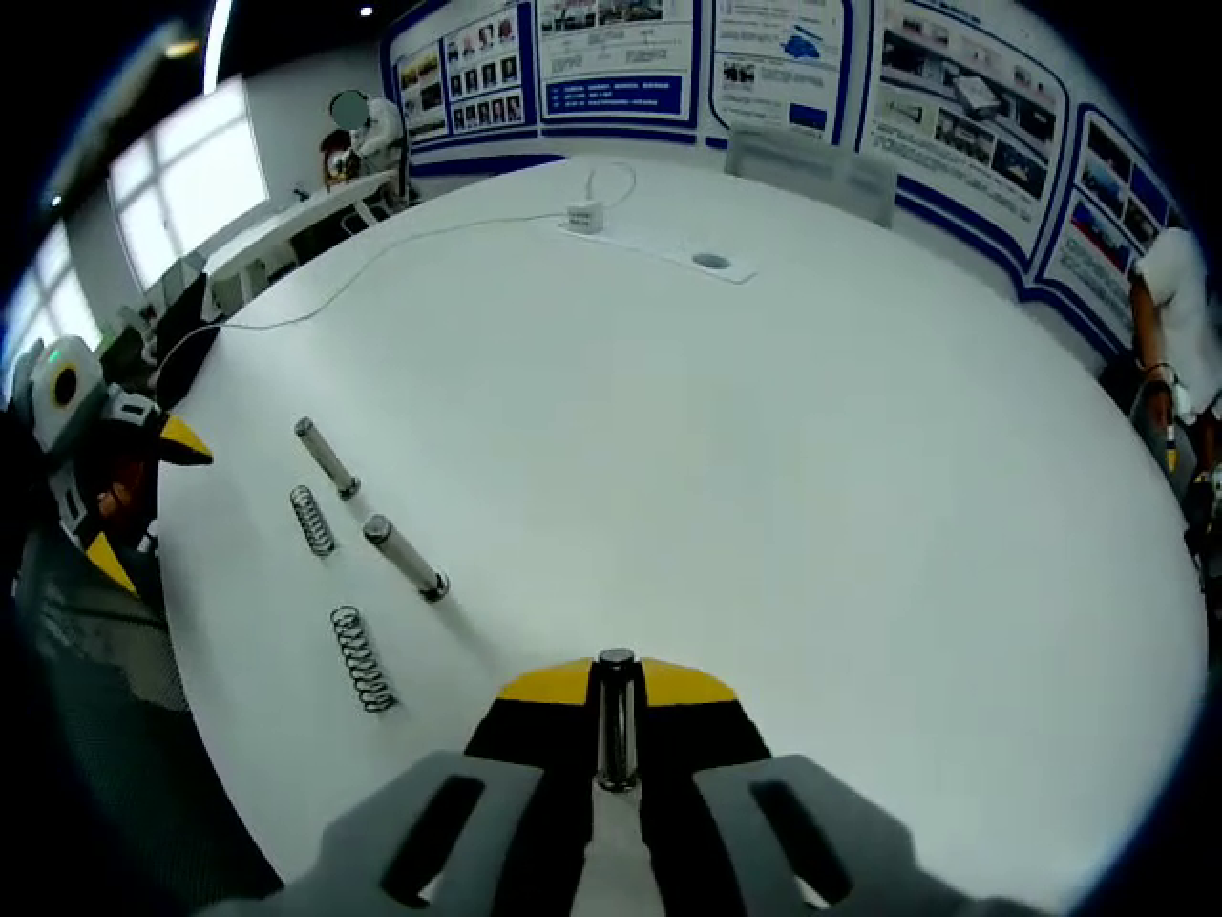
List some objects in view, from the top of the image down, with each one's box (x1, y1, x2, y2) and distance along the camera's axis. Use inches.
- white chair: [726, 130, 897, 227], 25.5 in
- white chair: [340, 185, 407, 237], 66.7 in
- white power adapter: [567, 199, 605, 235], 16.2 in
- metal coil spring: [290, 485, 336, 556], 7.5 in
- metal coil spring: [330, 606, 397, 713], 5.4 in

